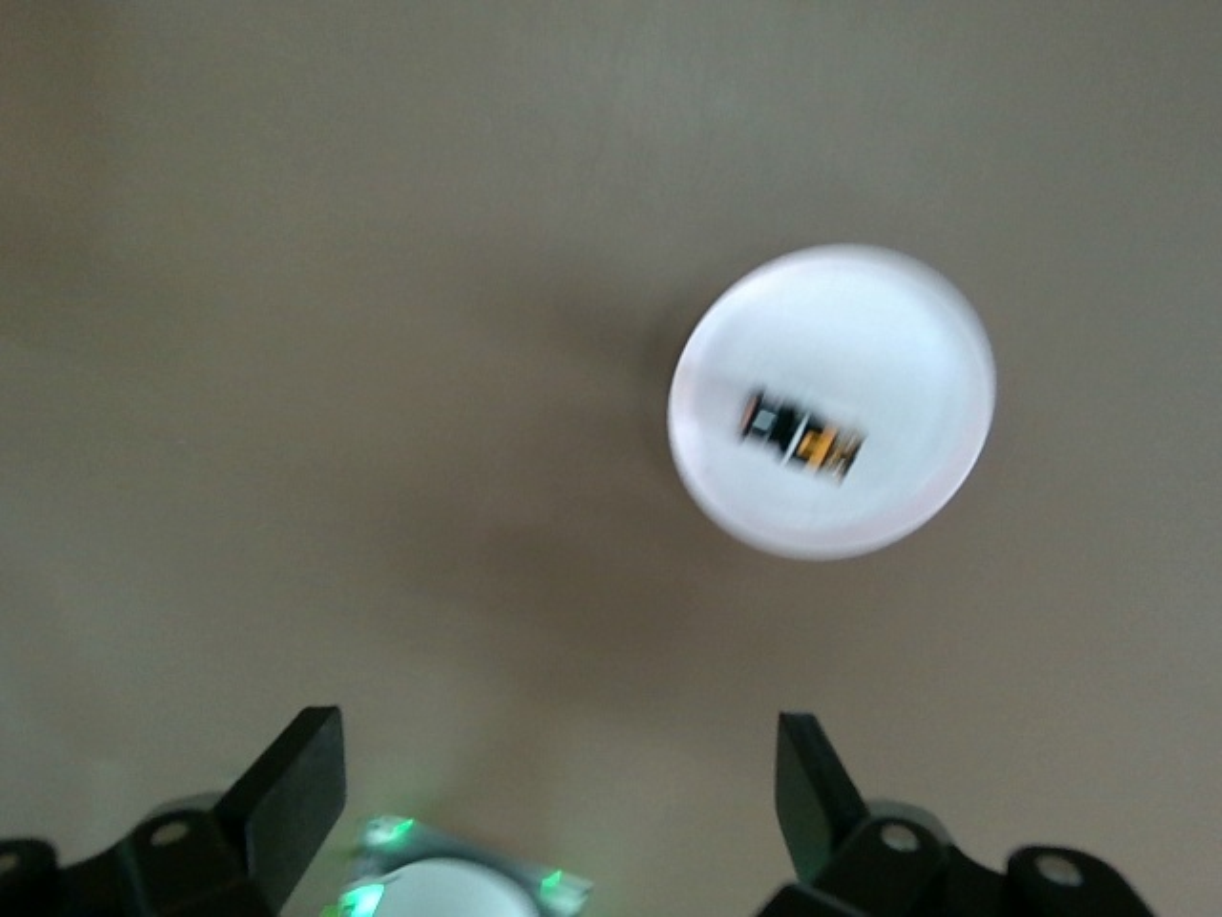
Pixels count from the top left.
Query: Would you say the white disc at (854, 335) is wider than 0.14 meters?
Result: yes
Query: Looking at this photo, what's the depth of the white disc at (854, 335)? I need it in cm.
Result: 43.0 centimeters
